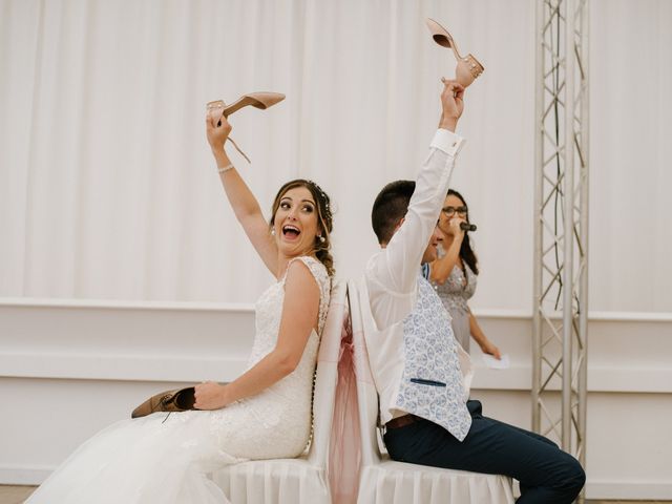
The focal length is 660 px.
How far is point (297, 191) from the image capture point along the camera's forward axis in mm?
2301

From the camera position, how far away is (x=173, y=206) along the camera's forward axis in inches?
213

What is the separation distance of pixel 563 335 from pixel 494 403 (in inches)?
21.7

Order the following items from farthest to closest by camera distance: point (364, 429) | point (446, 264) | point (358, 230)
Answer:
1. point (358, 230)
2. point (446, 264)
3. point (364, 429)

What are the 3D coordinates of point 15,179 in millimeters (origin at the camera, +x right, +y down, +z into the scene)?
(-2662, -605, 5500)

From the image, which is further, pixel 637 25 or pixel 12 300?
pixel 637 25

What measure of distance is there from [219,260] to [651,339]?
3214mm

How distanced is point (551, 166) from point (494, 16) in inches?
51.4

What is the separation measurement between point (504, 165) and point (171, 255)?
2.79m

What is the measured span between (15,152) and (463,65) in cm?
465

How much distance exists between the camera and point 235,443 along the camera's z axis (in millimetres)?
1977

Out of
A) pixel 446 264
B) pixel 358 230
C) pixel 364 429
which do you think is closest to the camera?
pixel 364 429

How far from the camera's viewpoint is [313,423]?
2059 mm

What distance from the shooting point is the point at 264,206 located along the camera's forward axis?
5305mm

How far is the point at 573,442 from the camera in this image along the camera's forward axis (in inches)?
152

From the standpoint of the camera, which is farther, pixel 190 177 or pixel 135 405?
pixel 190 177

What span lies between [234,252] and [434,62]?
2225 millimetres

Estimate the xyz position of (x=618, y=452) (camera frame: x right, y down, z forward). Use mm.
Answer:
(1559, 1102, 3652)

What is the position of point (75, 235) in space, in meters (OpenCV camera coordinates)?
(-2.14, -0.13, 5.45)

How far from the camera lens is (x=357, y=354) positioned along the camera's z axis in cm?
204

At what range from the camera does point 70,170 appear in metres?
5.47

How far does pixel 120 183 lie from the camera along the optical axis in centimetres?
545
